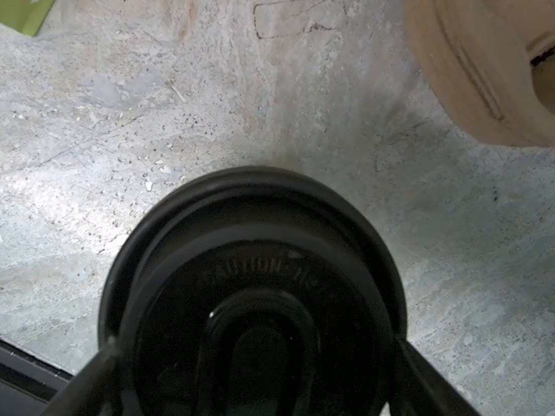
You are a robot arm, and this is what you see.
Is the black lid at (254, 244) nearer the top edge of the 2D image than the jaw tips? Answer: Yes.
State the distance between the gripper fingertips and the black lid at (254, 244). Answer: Roughly 3 centimeters.
